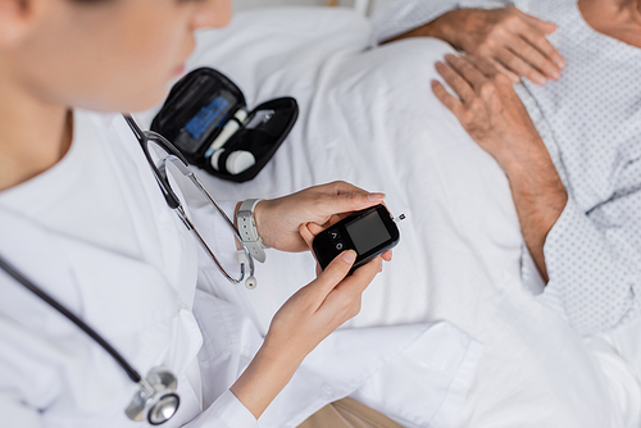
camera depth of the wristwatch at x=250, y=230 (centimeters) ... 59.0
